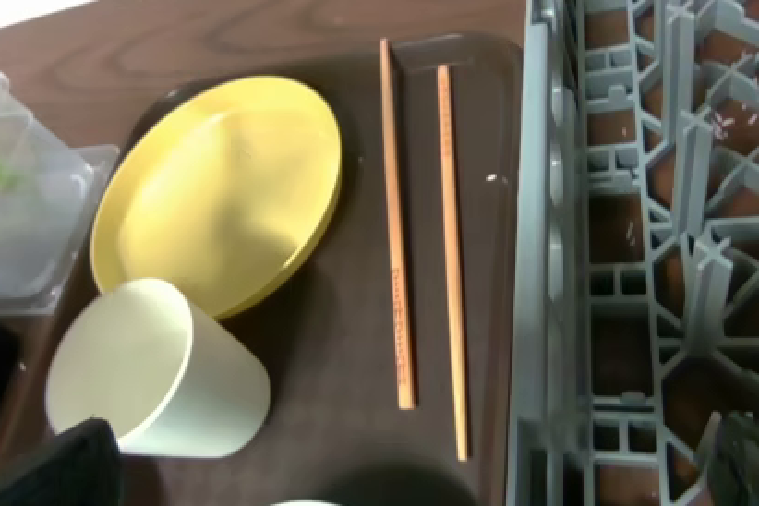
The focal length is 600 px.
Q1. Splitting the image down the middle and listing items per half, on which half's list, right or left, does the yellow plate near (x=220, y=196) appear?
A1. left

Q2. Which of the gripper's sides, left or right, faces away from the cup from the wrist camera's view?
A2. right

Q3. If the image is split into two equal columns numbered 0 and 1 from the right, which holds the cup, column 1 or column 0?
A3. column 1

